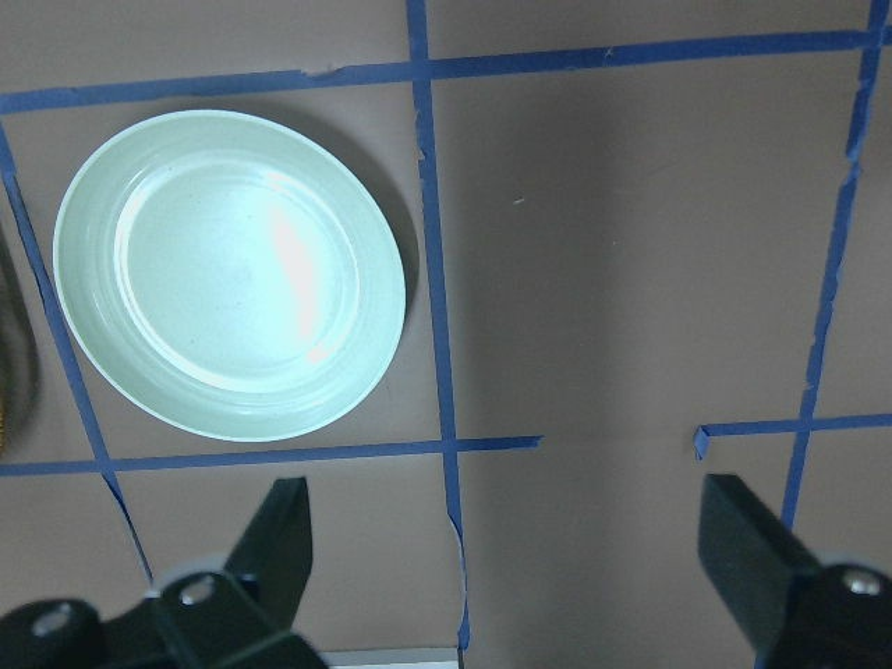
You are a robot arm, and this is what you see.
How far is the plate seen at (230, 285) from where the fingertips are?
279 mm, roughly.

